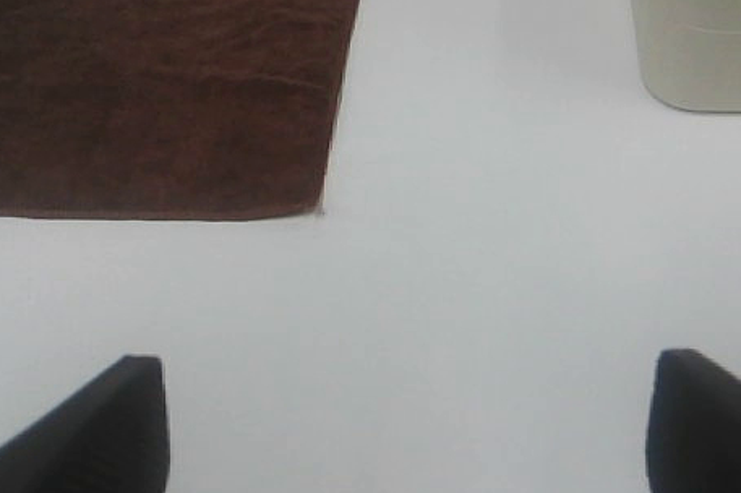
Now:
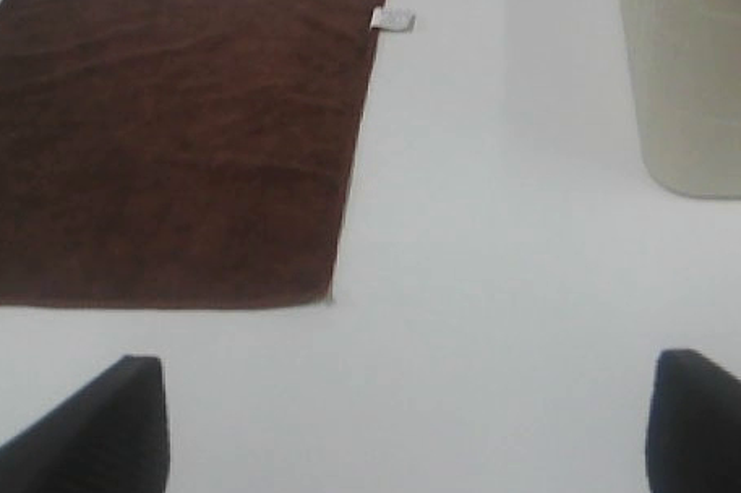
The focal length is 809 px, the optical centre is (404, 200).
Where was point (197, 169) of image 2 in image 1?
[183, 83]
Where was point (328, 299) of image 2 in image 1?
[317, 211]
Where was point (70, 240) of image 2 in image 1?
[54, 152]
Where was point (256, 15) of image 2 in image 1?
out of view
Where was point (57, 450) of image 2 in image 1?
on the gripper
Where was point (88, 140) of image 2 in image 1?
[70, 53]
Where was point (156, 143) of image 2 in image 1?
[141, 57]
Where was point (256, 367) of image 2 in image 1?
[246, 276]
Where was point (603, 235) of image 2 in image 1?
[597, 150]
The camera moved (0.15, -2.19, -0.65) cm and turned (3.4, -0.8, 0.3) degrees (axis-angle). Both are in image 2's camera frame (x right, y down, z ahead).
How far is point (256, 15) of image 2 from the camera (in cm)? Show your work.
Match in image 1: out of view, so can't triangulate
Depth ≈ 62.5 cm
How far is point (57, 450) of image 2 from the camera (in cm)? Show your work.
Match in image 1: it moves with the camera, so can't triangulate
Depth ≈ 8.9 cm
